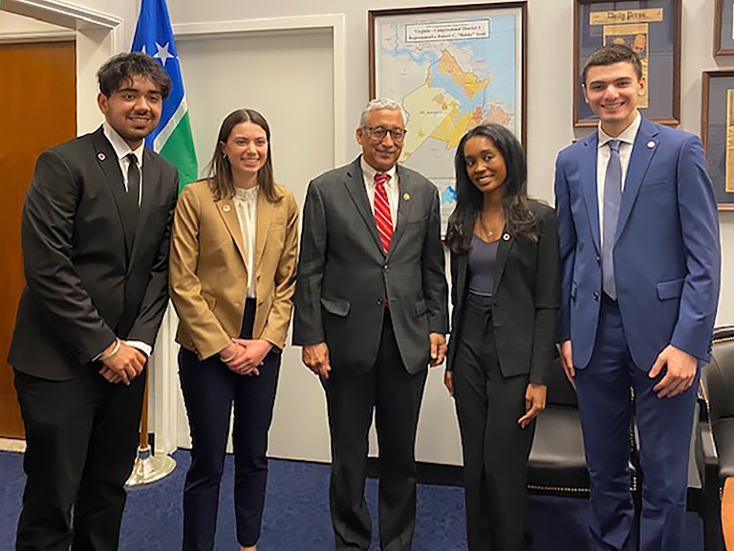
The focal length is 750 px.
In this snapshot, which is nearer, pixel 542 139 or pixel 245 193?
pixel 245 193

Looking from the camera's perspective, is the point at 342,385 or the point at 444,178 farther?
the point at 444,178

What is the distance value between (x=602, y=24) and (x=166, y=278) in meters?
1.99

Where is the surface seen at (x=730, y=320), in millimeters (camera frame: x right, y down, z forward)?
(1475, 184, 3031)

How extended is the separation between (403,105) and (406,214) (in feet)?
3.41

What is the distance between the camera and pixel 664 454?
212 centimetres

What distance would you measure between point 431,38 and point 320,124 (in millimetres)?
647

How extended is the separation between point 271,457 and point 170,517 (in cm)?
76

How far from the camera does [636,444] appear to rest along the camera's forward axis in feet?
8.16

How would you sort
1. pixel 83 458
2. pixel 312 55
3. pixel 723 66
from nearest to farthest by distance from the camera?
1. pixel 83 458
2. pixel 723 66
3. pixel 312 55

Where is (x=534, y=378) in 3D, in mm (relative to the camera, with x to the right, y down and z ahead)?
(501, 307, 2232)

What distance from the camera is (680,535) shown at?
2.14 m

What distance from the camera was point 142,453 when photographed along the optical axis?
11.4 feet

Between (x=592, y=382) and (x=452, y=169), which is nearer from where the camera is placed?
(x=592, y=382)

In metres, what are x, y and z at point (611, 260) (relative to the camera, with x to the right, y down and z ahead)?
(0.69, -0.04, 2.13)

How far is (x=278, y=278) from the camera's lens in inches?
95.5

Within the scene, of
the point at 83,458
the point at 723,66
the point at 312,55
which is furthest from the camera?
the point at 312,55

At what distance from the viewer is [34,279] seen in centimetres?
200

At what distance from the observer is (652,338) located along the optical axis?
82.2 inches

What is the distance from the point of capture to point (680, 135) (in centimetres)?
208

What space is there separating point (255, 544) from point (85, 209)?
130 cm

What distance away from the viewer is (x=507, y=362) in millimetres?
2221

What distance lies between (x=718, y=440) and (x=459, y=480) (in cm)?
115
